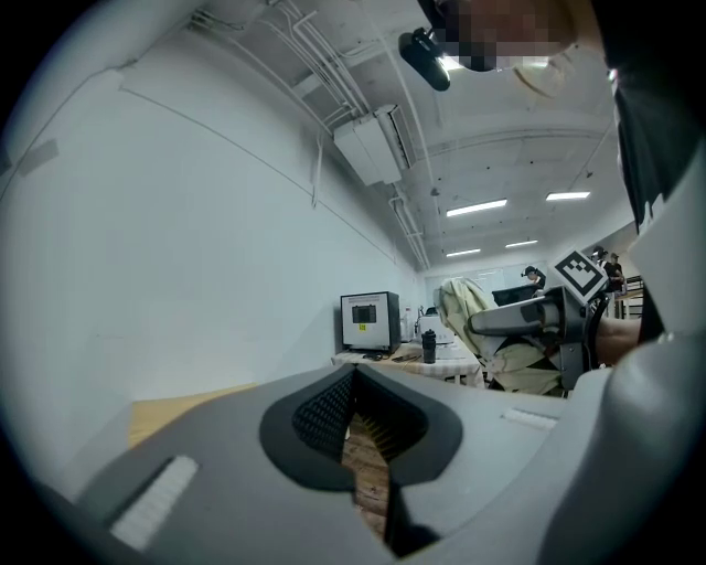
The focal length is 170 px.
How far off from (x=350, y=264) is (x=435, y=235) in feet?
16.490

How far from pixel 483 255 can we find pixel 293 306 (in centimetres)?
671.4

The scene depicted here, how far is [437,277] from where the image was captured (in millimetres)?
5888

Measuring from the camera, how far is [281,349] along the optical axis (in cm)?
91.7

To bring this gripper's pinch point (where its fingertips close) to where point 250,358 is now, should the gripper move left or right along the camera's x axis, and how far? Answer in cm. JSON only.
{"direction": "left", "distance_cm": 53.7}

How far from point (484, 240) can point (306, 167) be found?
21.574 feet

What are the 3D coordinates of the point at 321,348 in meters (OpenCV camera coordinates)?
(-0.239, 0.523, 1.218)

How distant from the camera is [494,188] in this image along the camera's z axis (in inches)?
112.47

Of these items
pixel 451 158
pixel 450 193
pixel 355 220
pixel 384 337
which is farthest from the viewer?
pixel 450 193

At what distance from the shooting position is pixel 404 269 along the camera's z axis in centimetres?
431.2

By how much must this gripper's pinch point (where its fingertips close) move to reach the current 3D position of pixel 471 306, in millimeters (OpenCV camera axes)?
(153, -19, 85)

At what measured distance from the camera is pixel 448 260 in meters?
5.738

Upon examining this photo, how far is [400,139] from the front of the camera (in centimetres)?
144.5

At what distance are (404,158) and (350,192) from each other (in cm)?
82.7

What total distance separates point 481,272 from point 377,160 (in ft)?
18.754

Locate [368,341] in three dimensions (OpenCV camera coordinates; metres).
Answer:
(0.123, 0.456, 1.193)

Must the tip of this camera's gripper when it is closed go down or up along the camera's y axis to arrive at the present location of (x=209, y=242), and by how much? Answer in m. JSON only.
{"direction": "up", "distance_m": 0.238}

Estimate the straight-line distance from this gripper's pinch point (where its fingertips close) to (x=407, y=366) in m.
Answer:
0.965

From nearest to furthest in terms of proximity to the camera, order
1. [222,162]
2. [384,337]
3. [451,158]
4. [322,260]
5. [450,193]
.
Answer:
[222,162], [384,337], [322,260], [451,158], [450,193]

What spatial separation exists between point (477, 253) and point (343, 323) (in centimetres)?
626.7

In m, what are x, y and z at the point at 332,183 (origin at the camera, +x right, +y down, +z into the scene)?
(-0.226, -1.104, 1.727)

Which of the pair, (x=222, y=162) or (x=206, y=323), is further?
(x=222, y=162)

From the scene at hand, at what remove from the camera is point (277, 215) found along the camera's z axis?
1.029 m

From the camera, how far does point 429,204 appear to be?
12.795ft

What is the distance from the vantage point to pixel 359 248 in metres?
2.075

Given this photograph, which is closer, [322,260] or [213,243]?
[213,243]

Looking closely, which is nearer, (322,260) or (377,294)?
(377,294)
